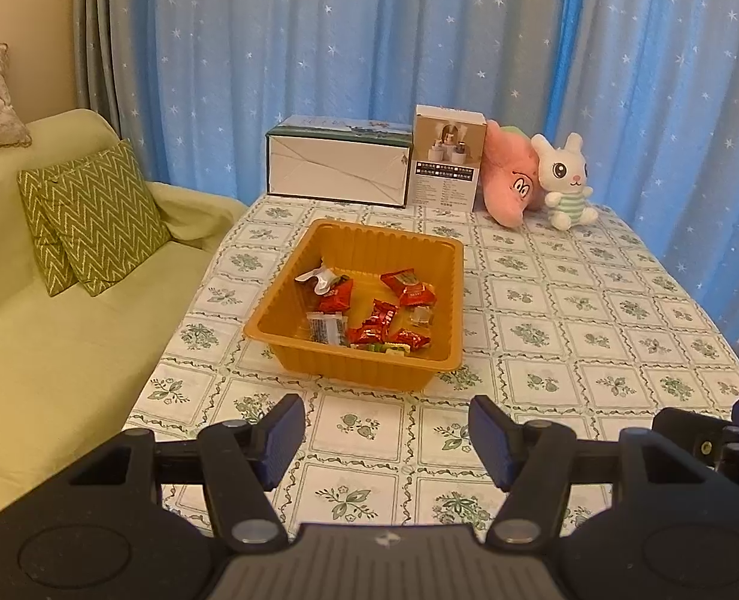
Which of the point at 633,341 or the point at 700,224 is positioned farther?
the point at 700,224

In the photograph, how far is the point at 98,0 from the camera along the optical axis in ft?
3.48

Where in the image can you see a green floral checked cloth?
(578,336)

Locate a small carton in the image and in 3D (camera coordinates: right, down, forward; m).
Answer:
(447, 156), at (0.145, -0.271, 0.807)

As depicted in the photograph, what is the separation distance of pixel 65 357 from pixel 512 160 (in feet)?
3.60

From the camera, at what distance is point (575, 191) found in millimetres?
793

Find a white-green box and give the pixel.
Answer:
(339, 171)

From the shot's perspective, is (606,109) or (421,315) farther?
(606,109)

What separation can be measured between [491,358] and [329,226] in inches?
11.55

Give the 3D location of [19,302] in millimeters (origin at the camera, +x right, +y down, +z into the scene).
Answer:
(-1022, 11, 1008)

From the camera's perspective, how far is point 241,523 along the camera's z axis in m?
0.06

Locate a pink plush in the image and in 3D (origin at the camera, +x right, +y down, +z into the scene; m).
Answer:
(512, 180), at (0.279, -0.234, 0.821)

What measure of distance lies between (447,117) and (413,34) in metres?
0.38

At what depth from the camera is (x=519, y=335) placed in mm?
560

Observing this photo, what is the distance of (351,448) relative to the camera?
404 millimetres

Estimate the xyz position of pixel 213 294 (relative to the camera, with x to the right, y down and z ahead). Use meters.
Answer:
(-0.210, -0.007, 0.578)

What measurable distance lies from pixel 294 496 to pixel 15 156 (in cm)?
126.6

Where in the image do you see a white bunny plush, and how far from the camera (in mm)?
[566, 180], 777 mm

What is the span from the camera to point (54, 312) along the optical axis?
1012 millimetres

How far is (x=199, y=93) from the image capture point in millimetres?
1250

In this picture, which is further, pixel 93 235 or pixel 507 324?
pixel 93 235

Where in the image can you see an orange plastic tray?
(279,330)

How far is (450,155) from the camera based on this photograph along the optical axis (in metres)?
0.81
